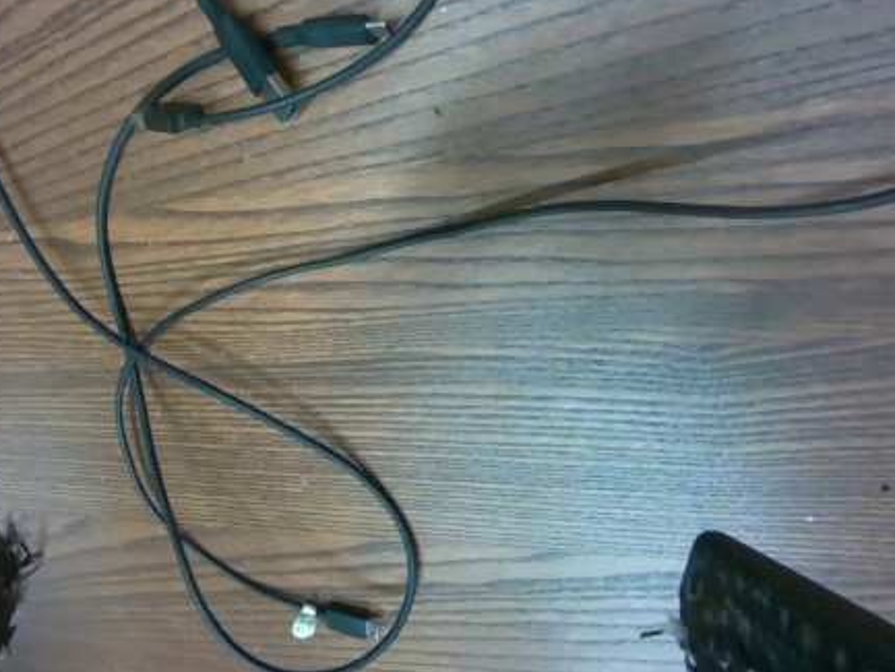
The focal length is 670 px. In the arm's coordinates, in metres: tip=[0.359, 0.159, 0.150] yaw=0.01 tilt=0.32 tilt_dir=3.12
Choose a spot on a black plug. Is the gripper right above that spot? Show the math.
Black plug: at (321, 32)
Going straight down, the gripper lands at: (508, 243)
Offset right in the picture ≈ -0.064 m
Offset up in the picture ≈ 0.067 m
Picture right, in the arm's axes = (cos(yaw), sin(yaw)) = (cos(0.01), sin(0.01)) = (1.000, 0.010)
Picture up, in the arm's axes = (-sin(yaw), cos(yaw)) = (-0.010, 1.000)
Move = offset right · picture right + offset up · picture up = -0.064 · (1.000, 0.010) + 0.067 · (-0.010, 1.000) = (-0.065, 0.066) m
New position = tip + move = (0.359, 0.159) + (-0.065, 0.066) = (0.294, 0.225) m
Distance to move = √((-0.065)² + 0.066²) = 0.093 m
Lined up (within 0.02 m)? 0.093 ≥ 0.02, so no
